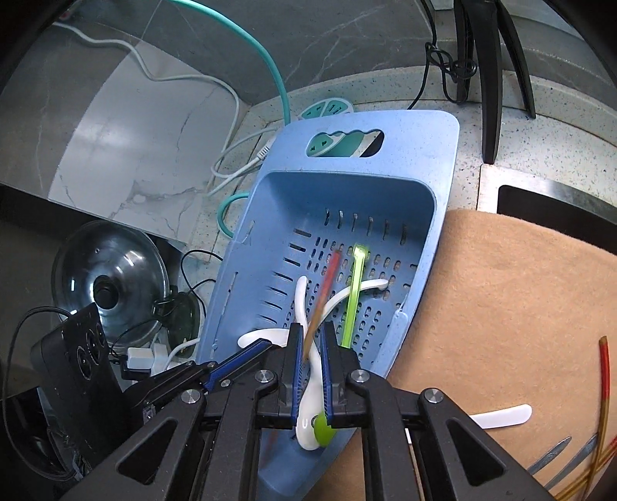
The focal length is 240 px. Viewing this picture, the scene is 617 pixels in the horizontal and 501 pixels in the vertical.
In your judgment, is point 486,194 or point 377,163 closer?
point 377,163

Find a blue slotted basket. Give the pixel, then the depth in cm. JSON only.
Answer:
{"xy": [424, 127], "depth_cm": 12.8}

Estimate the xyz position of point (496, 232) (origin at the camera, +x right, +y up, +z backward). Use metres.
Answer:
(0.128, 0.024, -0.126)

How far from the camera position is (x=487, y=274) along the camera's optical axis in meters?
0.126

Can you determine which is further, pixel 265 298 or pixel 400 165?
pixel 265 298

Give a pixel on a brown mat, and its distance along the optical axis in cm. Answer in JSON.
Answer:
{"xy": [501, 308], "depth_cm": 11.6}

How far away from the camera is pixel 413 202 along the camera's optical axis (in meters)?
0.150

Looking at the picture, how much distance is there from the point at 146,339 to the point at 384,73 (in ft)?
2.198

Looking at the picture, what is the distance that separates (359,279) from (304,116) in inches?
10.01

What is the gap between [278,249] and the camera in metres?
0.260

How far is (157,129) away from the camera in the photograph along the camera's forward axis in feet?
0.888

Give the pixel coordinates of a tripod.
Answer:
(482, 69)

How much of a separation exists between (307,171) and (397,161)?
0.250 feet

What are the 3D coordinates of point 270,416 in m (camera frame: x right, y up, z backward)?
(-0.013, -0.048, -0.066)

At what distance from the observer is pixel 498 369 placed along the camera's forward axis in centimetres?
10.8

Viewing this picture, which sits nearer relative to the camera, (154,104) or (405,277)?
(405,277)

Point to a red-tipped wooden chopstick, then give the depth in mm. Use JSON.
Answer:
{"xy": [328, 285], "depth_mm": 233}

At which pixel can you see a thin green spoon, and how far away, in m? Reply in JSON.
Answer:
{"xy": [353, 297], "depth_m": 0.195}

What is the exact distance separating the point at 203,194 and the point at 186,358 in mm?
310

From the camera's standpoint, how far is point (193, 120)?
0.310m

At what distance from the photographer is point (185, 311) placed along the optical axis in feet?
1.324

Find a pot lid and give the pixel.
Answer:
(104,281)

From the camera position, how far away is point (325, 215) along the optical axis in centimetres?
25.3
